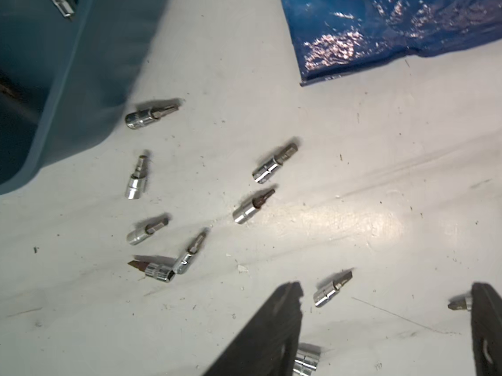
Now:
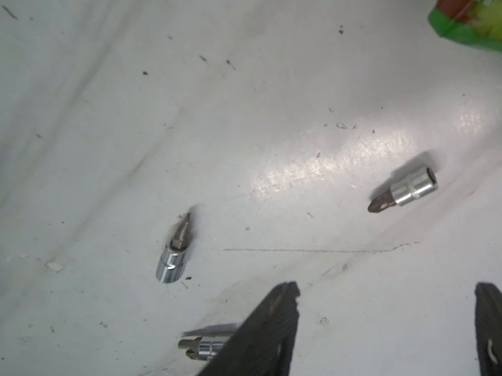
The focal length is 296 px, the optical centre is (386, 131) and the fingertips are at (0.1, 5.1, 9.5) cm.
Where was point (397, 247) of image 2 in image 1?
[448, 333]
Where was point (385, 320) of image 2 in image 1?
out of view
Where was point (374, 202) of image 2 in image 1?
[453, 303]
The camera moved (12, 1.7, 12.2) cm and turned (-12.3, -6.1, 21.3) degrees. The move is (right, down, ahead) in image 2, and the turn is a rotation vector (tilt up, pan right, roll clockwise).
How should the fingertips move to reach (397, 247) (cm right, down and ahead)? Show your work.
Same point in image 1: (448, 333)
Lens distortion: small
With the camera's turn undone = (448, 333) rotated by (12.3, 6.1, -21.3) degrees = (527, 220)
Shift in x = 527 - 397 = 130 px
Pixels from centre = 527 - 386 = 141 px
Depth = (focal length * move right - pixels from centre * move ahead) / shift = (296 * 12 - 141 * 12.2) / 130 = (3552 - 1720.2) / 130 = 1831.8 / 130 = 14.1 cm
Right of the camera ~ 0.5 cm
Down from the camera ~ 5.2 cm
Offset = (right, down, depth) - fingertips = (0.5, 5.2, 14.1) - (0.1, 5.1, 9.5) = (0.4, 0.1, 4.6) cm
Between the fingers? no
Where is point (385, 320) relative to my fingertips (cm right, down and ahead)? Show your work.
Same point in image 1: out of view, so can't triangulate
Estimated depth ~ 17.2 cm
Right of the camera ~ -0.1 cm
Down from the camera ~ 10.2 cm
Offset = (right, down, depth) - fingertips = (-0.1, 10.2, 17.2) - (0.1, 5.1, 9.5) = (-0.2, 5.1, 7.7) cm
Between the fingers? no
